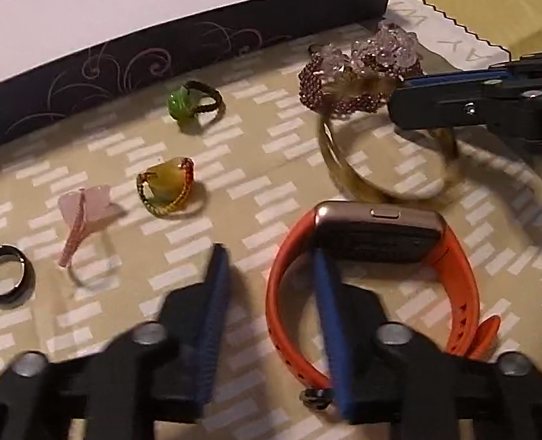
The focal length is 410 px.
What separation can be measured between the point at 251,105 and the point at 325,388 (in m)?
0.122

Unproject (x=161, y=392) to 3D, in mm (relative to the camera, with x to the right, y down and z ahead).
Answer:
(-21, 34, 72)

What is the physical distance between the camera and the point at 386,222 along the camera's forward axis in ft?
0.391

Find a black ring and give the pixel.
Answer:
(6, 275)

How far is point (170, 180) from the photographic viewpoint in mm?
140

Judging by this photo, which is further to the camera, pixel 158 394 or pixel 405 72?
pixel 405 72

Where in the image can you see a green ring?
[193,104]

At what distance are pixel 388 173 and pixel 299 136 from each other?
4.0 cm

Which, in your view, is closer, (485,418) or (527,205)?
(485,418)

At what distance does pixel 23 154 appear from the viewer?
0.496 feet

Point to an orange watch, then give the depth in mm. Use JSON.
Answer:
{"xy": [374, 253], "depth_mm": 129}

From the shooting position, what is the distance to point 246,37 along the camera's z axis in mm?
186

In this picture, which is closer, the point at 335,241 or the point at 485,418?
the point at 485,418

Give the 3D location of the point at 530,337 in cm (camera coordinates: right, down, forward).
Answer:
(9.1, 4.6, 12.0)

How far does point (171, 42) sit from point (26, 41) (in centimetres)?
11.0

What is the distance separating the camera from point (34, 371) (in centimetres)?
6.7

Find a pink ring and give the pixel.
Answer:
[85,222]

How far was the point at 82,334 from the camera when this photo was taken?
11.6 centimetres

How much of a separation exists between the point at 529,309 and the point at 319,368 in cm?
8.0

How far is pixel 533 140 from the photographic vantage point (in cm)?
10.7

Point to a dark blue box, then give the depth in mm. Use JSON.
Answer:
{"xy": [134, 61], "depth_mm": 161}

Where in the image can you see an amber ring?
[167, 186]

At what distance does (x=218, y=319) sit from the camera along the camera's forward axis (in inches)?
3.98
